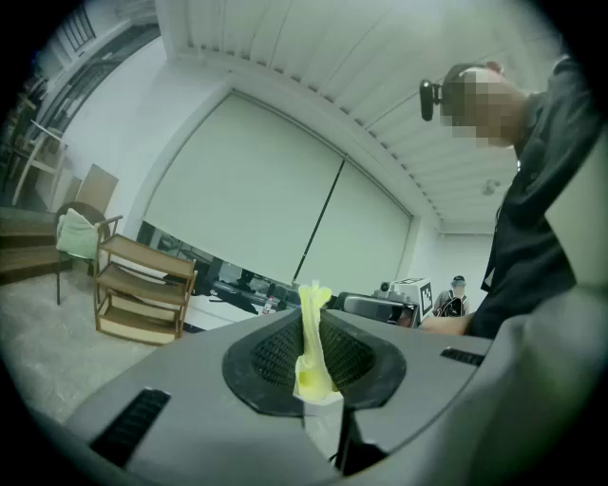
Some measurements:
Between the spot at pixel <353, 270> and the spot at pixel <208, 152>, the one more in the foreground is the spot at pixel <208, 152>.
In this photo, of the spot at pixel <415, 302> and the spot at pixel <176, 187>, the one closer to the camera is the spot at pixel <415, 302>.
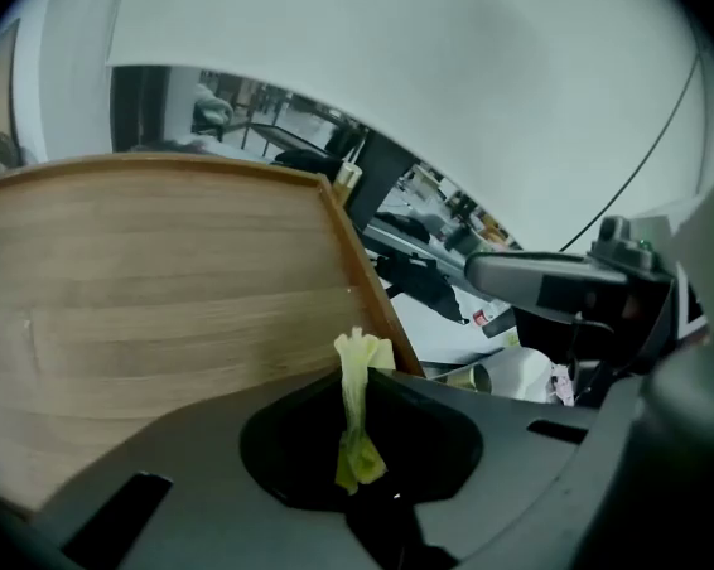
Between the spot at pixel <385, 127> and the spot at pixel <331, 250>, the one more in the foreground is the spot at pixel <331, 250>.
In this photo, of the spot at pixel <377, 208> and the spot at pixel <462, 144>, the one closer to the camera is the spot at pixel <462, 144>.
